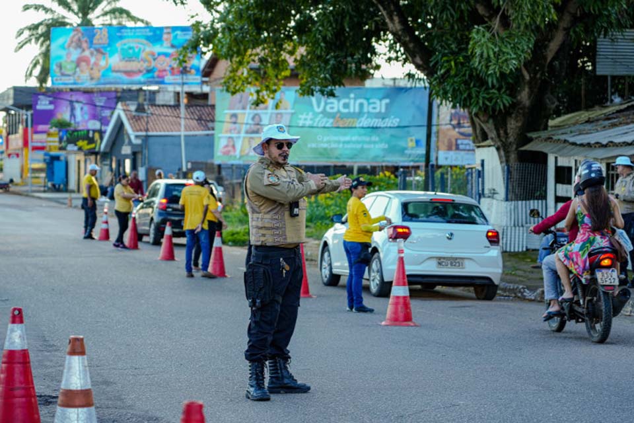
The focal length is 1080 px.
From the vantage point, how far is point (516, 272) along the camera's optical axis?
1841 centimetres

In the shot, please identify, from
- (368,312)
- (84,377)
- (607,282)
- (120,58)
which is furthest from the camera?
(120,58)

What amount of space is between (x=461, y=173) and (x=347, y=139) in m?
20.3

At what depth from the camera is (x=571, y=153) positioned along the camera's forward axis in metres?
18.5

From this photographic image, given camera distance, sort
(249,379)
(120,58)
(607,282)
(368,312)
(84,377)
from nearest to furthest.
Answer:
(84,377) → (249,379) → (607,282) → (368,312) → (120,58)

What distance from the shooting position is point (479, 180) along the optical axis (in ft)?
79.3

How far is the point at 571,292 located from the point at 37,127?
234 ft

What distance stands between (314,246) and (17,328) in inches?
750

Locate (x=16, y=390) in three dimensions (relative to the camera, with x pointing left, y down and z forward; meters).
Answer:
(1.67, 1.00, 6.02)

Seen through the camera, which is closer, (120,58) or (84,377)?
(84,377)

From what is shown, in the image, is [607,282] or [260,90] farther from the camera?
[260,90]

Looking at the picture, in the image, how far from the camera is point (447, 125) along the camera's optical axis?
48.7 m

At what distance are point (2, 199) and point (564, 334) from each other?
51.7 m

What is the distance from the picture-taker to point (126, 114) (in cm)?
6153

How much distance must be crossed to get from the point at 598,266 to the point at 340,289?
671 cm

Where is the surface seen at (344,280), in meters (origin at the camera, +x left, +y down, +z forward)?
(-0.46, 1.16, 18.19)

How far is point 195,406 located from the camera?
4.45m

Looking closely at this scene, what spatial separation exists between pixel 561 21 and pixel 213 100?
4532 centimetres

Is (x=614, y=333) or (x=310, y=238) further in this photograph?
(x=310, y=238)

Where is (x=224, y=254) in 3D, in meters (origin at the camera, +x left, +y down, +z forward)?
(2.03, 0.94, 23.83)

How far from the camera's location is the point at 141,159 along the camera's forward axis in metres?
62.4

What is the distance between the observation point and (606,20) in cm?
1936

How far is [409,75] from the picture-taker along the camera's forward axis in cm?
2566
